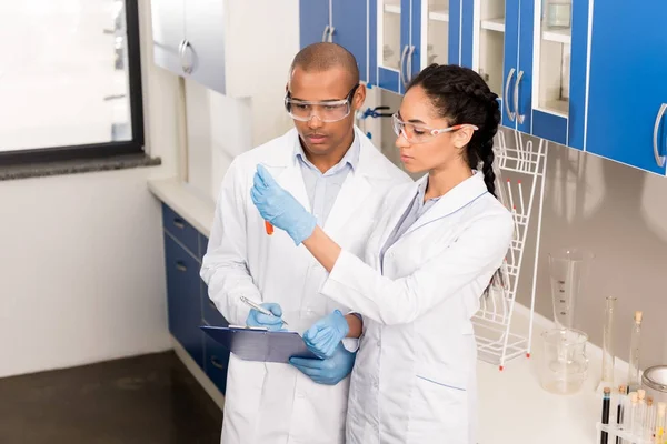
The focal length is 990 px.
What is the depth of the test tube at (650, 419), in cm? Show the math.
Edge pixels: (651, 397), (648, 441)
Actual size: about 9.0 cm
Size in the image = sqrt((651 - 648)^2 + (441 - 397)^2) = 44 px
Distance = focal length * actual size / size in the image = 990 * 9.0 / 44 = 202.5 cm
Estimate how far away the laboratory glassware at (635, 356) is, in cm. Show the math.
Edge pixels: (635, 311), (633, 391)
Actual size: about 19.3 cm
Size in the image = sqrt((635 - 633)^2 + (391 - 311)^2) = 80 px
Distance = focal length * actual size / size in the image = 990 * 19.3 / 80 = 238.8 cm
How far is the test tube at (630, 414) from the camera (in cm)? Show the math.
Edge pixels: (632, 392), (628, 431)
Actual size: about 8.2 cm
Size in the image = sqrt((632 - 628)^2 + (431 - 392)^2) = 39 px
Distance = focal length * actual size / size in the image = 990 * 8.2 / 39 = 208.2 cm
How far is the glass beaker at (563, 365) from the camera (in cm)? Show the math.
Edge pixels: (562, 328), (562, 394)
Actual size: about 15.9 cm
Size in the image = 394 - 328 = 66 px
Distance = focal length * actual size / size in the image = 990 * 15.9 / 66 = 238.5 cm
